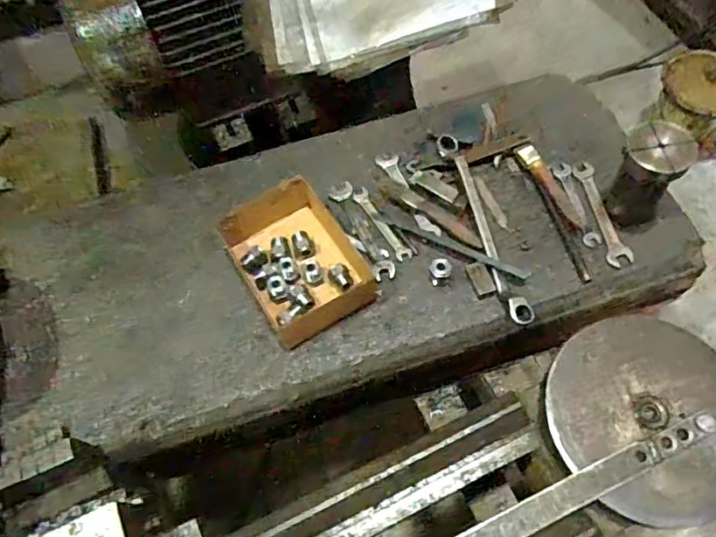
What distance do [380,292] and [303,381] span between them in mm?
127

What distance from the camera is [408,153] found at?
0.685m

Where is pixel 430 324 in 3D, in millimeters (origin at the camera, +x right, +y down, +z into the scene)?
(80, 60, 580)

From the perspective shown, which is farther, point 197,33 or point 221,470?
point 197,33

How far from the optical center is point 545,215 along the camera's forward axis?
62.1 centimetres

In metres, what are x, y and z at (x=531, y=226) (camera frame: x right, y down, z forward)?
(0.204, -0.050, 0.617)

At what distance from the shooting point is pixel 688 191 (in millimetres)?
1711

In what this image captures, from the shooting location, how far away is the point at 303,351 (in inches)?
22.63

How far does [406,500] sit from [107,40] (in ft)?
2.066

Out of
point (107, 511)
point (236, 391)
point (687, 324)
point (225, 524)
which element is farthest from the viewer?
point (687, 324)

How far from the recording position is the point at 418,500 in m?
0.491

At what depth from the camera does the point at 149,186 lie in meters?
0.704

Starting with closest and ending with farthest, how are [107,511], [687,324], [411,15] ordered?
[107,511] → [411,15] → [687,324]

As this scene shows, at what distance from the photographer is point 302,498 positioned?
498 mm

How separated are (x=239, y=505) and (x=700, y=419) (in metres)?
0.414

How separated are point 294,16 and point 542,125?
1.248 ft

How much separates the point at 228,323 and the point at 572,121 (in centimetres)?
54.3

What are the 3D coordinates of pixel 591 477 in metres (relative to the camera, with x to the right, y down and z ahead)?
(0.198, 0.176, 0.444)

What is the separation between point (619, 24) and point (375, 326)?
2.281 metres

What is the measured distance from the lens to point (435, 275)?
0.581 meters

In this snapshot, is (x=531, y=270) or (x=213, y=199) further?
(x=213, y=199)

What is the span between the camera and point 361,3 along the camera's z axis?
59.6cm

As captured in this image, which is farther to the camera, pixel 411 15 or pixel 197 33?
pixel 197 33
